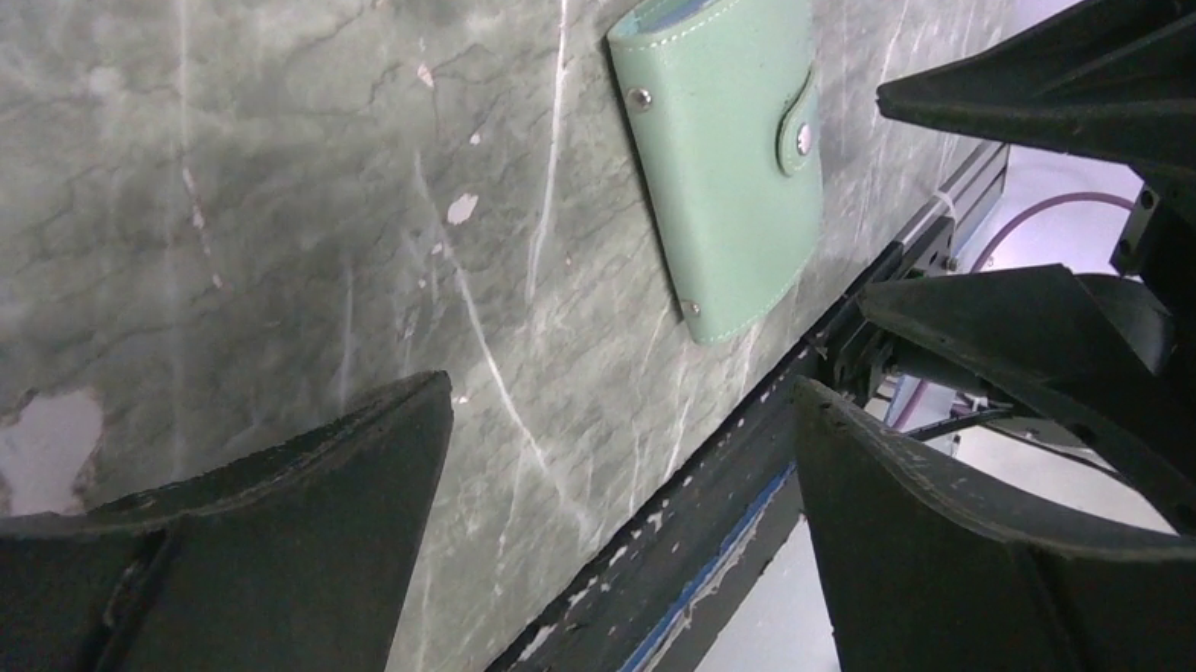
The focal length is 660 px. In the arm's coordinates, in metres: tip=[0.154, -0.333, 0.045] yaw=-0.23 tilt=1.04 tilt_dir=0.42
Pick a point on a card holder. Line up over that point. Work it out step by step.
Card holder: at (710, 46)
Spot straight below the gripper: (512, 350)
Offset right in the picture ≈ 0.044 m
Offset up in the picture ≈ 0.074 m
Picture right, in the arm's axes = (cos(yaw), sin(yaw)) = (cos(-0.23), sin(-0.23)) = (0.974, -0.228)
Picture up, in the arm's axes = (-sin(yaw), cos(yaw)) = (0.228, 0.974)
Move = offset right × picture right + offset up × picture up = 0.044 × (0.974, -0.228) + 0.074 × (0.228, 0.974) = (0.060, 0.062) m
Goal = tip + move = (0.154, -0.333) + (0.060, 0.062) = (0.214, -0.271) m
Length of the move = √(0.060² + 0.062²) = 0.086 m
Lined up to begin with (within 0.02 m)? 0.086 ≥ 0.02, so no
